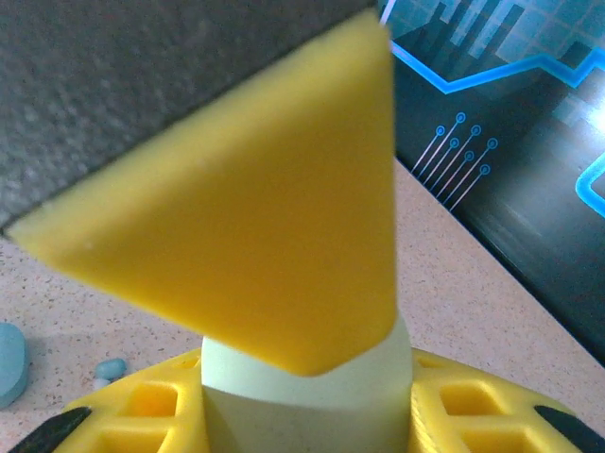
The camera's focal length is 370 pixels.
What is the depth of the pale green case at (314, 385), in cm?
7.0
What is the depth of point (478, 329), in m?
0.468
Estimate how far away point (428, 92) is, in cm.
67.8
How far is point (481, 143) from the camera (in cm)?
61.4
